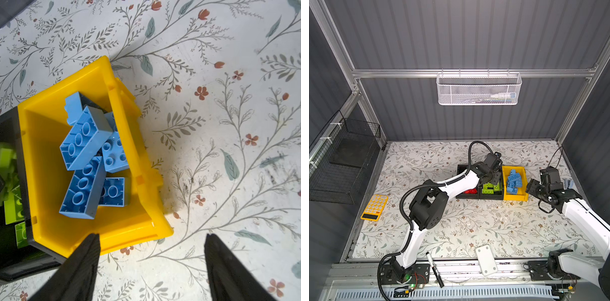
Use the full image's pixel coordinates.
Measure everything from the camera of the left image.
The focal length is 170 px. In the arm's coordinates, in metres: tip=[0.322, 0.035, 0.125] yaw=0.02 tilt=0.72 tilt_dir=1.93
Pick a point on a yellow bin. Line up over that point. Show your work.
Yellow bin: pixel (127, 133)
Going straight down, the gripper lands at: (181, 213)
Offset right in the image ~ -0.037 m
Offset up in the image ~ 0.073 m
Image right, in the arm's axes = (cos(yaw), sin(yaw)) = (cos(0.02), sin(0.02)) = (1.000, 0.020)
Image up, in the arm's axes = (-sin(yaw), cos(yaw)) = (-0.020, 1.000)
Move = offset right * image right + offset up * image up = -0.037 * (1.000, 0.020) + 0.073 * (-0.020, 1.000) = (-0.038, 0.072) m
Target = tip + move = (0.322, 0.035) + (-0.038, 0.072) = (0.284, 0.107) m
Length of the move = sqrt((-0.038)**2 + 0.072**2) = 0.081 m
Lined up before the move (within 0.02 m)? 0.081 >= 0.02, so no
